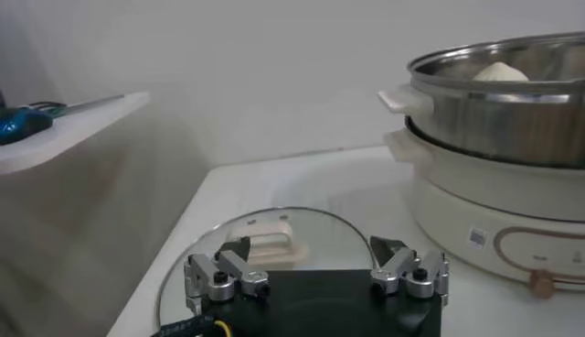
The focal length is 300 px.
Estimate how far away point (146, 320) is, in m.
0.359
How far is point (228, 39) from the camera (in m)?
0.611
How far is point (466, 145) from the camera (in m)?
0.293
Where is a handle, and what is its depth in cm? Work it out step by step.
Location: (407, 102)
Edges: (381, 100), (431, 100)
Apparent span = 431 - 381 = 50 px
Real span: about 5.8 cm
Depth = focal length * real span / apparent span = 300 * 5.8 / 50 = 34.8 cm
